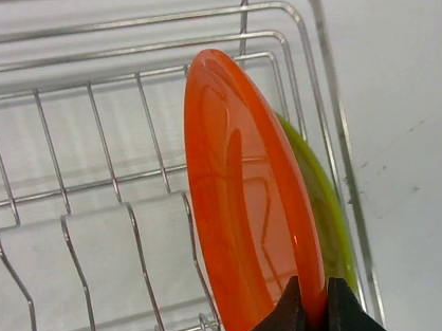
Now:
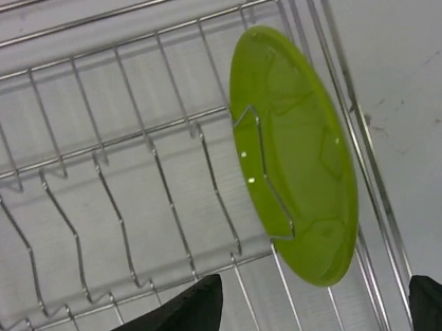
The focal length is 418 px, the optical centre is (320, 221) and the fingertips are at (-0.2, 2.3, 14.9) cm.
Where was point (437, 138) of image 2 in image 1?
[414, 205]
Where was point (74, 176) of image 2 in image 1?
[26, 217]
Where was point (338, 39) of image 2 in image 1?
[338, 100]
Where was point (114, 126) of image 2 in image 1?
[78, 164]
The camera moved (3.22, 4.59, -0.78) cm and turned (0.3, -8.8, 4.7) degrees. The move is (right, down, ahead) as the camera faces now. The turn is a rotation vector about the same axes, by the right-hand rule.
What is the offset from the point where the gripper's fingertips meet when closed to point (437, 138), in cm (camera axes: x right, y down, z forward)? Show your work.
Same point in image 1: (414, 205)
Lens distortion: small
Without the rotation = (414, 205) rotated by (-0.3, 8.8, -4.7) degrees = (483, 196)
Shift in y = 196 - 138 = 58 px
Pixels from centre = 196 - 221 = -25 px
Depth = (focal length × move down - pixels from centre × move ahead) / shift = (418 × 4.59 - (-25) × (-0.78)) / 58 = (1918.62 - 19.5) / 58 = 1899.12 / 58 = 32.7 cm
Right of the camera = (x - centre x) × depth / focal length = (437 - 320) × 32.7 / 418 = 9.2 cm
Down from the camera = (y - centre y) × depth / focal length = (138 - 221) × 32.7 / 418 = -6.5 cm
Offset = (right, down, depth) - fingertips = (9.2, -6.5, 32.7) - (-0.2, 2.3, 14.9) = (9.4, -8.8, 17.8) cm
Between the fingers? no
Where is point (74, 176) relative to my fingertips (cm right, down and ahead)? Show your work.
Same point in image 1: (26, 217)
Lens distortion: small
Without the rotation = (26, 217) rotated by (-0.3, 8.8, -4.7) degrees = (114, 239)
Shift in y = 239 - 176 = 63 px
Pixels from centre = 239 - 221 = 18 px
Depth = (focal length × move down - pixels from centre × move ahead) / shift = (418 × 4.59 - 18 × (-0.78)) / 63 = (1918.62 - (-14.04)) / 63 = 1932.66 / 63 = 30.7 cm
Right of the camera ≈ -18.3 cm
Down from the camera ≈ -3.4 cm
Offset = (right, down, depth) - fingertips = (-18.3, -3.4, 30.7) - (-0.2, 2.3, 14.9) = (-18.1, -5.7, 15.8) cm
Between the fingers? no
